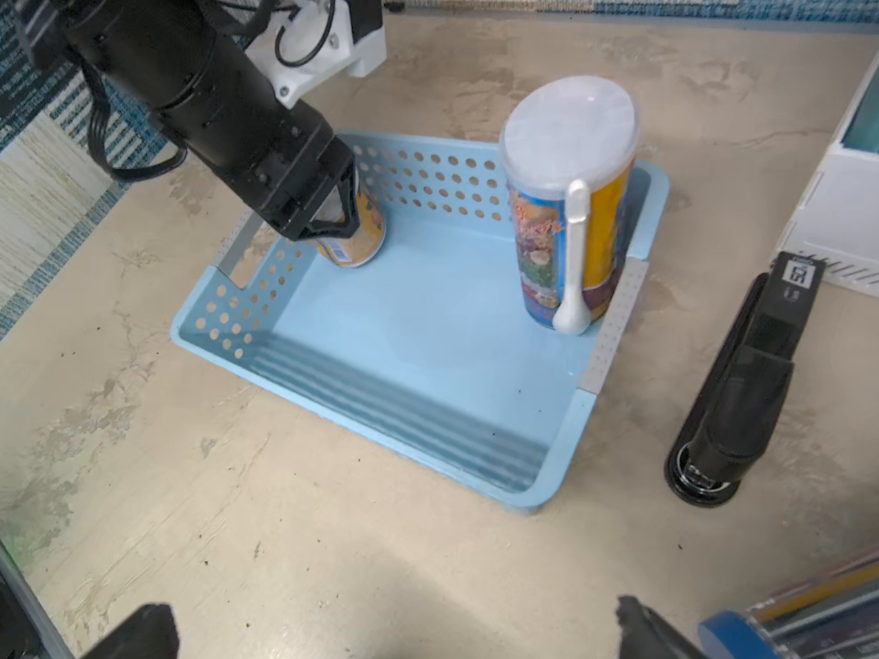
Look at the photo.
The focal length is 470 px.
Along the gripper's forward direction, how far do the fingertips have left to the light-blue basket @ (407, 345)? 28.9cm
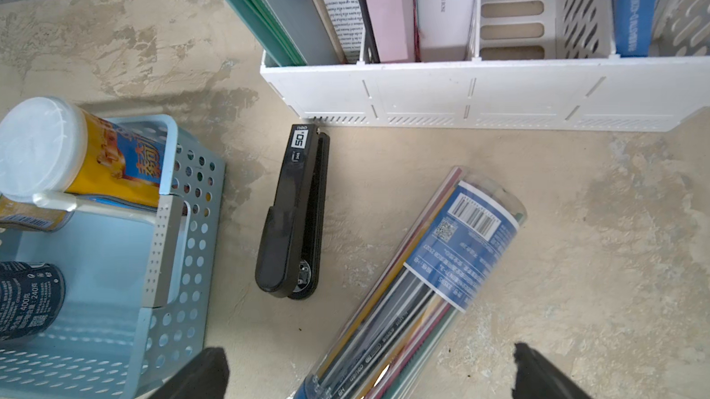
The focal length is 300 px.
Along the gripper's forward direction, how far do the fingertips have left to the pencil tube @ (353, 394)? 6.6cm
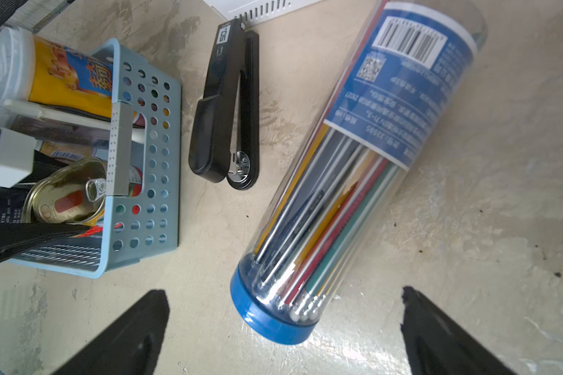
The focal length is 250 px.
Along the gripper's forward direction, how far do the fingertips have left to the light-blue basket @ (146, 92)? 20.7cm
